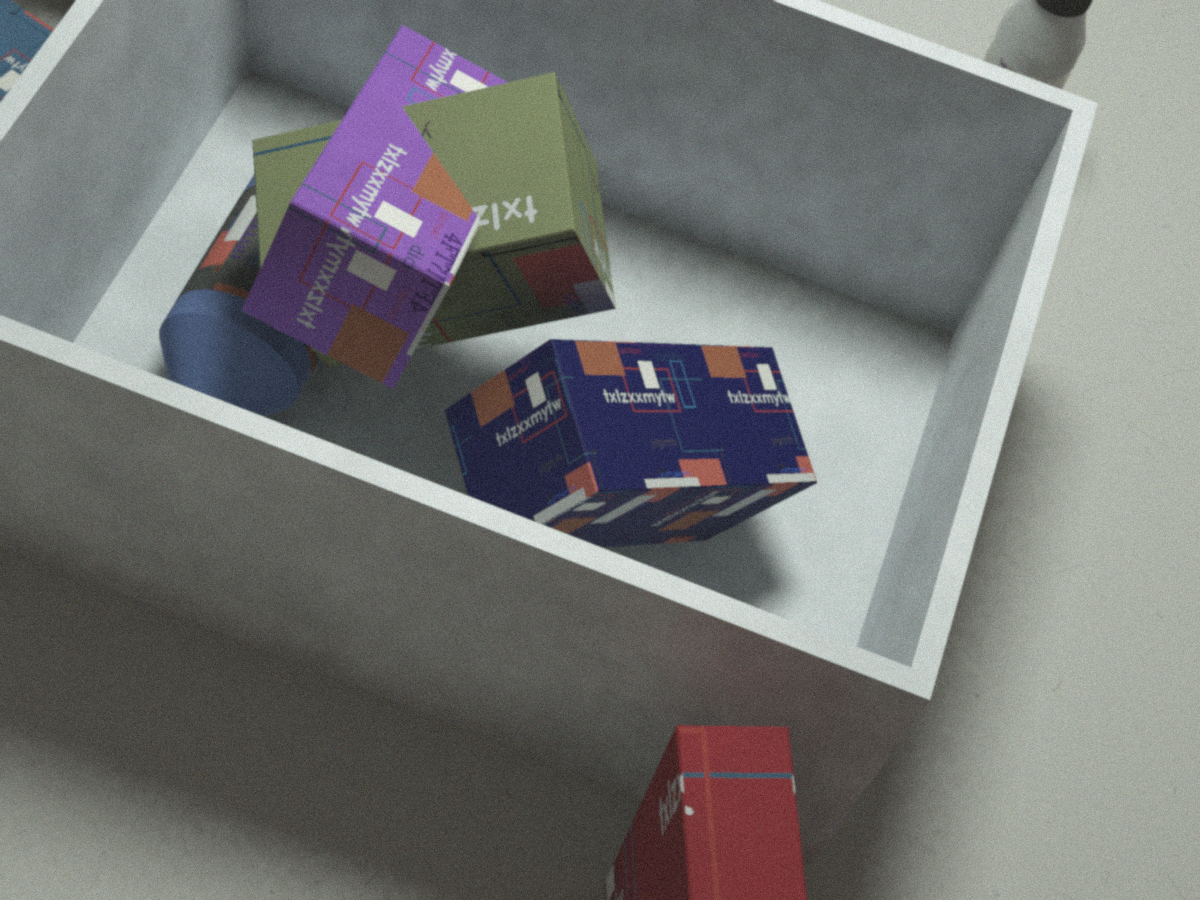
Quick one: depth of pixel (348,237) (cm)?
69.4

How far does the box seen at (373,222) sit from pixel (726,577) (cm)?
24.8

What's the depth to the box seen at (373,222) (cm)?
70.1

